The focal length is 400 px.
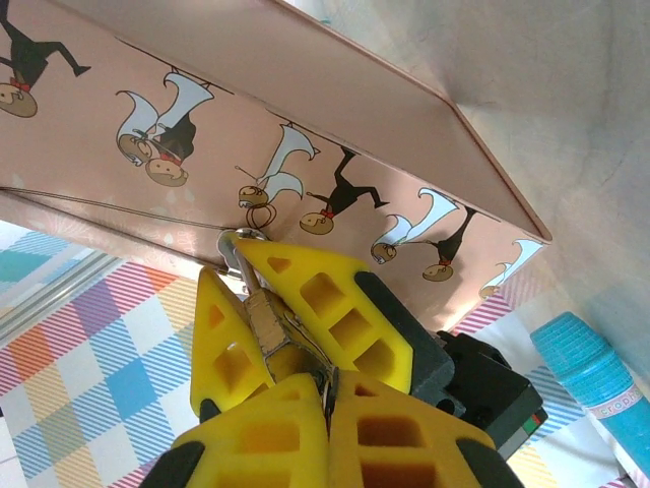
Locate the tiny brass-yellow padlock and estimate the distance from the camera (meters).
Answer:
[269, 329], 0.096 meters

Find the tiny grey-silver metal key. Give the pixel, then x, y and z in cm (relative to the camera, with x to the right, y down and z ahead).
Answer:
(323, 382), at (0.1, 2.9, 8.4)

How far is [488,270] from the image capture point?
0.521ft

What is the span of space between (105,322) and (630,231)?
0.831 meters

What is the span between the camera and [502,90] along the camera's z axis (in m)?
0.221

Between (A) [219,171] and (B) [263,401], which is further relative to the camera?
(A) [219,171]

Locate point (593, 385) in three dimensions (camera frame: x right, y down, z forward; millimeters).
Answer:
(192, 99, 278)

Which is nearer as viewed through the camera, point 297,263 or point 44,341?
point 297,263

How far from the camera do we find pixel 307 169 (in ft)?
0.422

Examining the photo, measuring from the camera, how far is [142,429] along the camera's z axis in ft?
2.384

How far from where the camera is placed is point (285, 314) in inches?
4.00

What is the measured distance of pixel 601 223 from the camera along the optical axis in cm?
20.7

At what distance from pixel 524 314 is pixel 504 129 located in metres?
0.318

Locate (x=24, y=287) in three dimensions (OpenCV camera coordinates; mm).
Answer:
(-582, 82, 778)

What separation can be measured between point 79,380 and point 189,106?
84.1 centimetres

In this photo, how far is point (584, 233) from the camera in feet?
0.754

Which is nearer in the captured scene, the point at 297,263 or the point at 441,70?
the point at 297,263

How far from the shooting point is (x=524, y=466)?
0.579m

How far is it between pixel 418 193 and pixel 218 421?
9.6 cm
